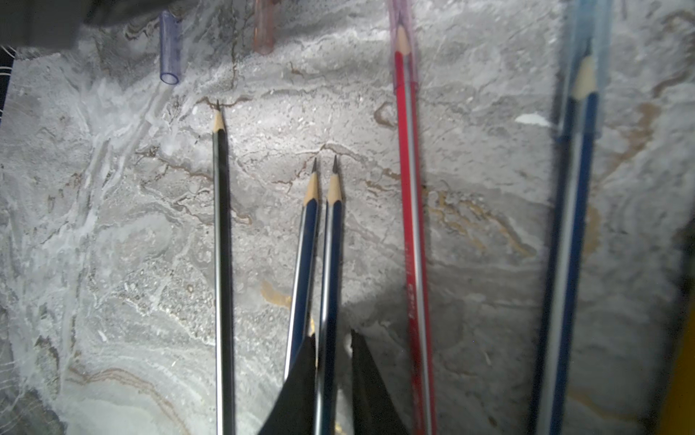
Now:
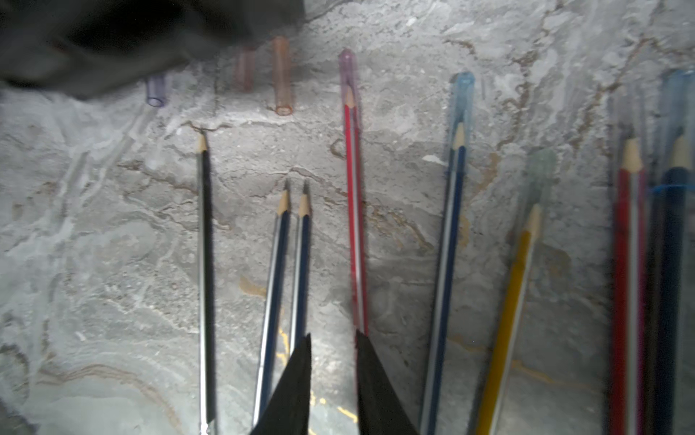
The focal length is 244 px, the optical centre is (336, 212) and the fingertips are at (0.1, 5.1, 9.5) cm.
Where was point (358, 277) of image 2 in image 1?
[417, 289]
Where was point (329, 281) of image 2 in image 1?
[375, 294]
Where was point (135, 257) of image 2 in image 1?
[152, 254]
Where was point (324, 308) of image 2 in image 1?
[368, 329]
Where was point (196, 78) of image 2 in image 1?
[212, 47]
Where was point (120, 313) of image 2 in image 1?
[138, 315]
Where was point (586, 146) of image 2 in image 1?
out of view
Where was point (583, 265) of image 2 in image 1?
out of view
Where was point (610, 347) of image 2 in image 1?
out of view
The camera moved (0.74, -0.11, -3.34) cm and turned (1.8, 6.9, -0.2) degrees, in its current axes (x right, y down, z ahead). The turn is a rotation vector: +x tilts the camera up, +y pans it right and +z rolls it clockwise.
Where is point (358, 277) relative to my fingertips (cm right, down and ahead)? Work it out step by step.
Match in image 1: (417, 289)
Lens distortion: small
With the camera's turn undone = (417, 289) rotated by (-1.8, -6.9, 0.2) degrees = (386, 295)
Disparity in x = 386 − 358 = 28 px
Pixels from centre = 386 − 336 = 50 px
Depth = (focal length × move right − pixels from centre × move ahead) ÷ disparity = (244 × 0.74 − 50 × (-3.34)) ÷ 28 = (180.56 − (-167)) ÷ 28 = 347.56 ÷ 28 = 12.4 cm
Right of the camera ≈ 1.1 cm
Down from the camera ≈ 3.1 cm
Offset = (right, down, depth) − fingertips = (1.1, 3.1, 12.4) − (0.1, 5.1, 9.5) = (1.0, -2.0, 2.9) cm
Is that point where the fingertips would close? no
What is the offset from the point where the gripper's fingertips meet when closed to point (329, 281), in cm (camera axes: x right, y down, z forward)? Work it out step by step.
Match in image 1: (375, 294)
Lens distortion: small
With the camera's turn undone = (375, 294) rotated by (-1.8, -6.9, 0.2) degrees = (345, 302)
Disparity in y = 302 − 281 = 21 px
Pixels from centre = 302 − 212 = 90 px
Depth = (focal length × move down − pixels from centre × move ahead) ÷ disparity = (244 × (-0.11) − 90 × (-3.34)) ÷ 21 = (-26.84 − (-300.6)) ÷ 21 = 273.76 ÷ 21 = 13.0 cm
Right of the camera ≈ -0.4 cm
Down from the camera ≈ 3.4 cm
Offset = (right, down, depth) − fingertips = (-0.4, 3.4, 13.0) − (0.1, 5.1, 9.5) = (-0.5, -1.7, 3.5) cm
Is that point where the fingertips would close? no
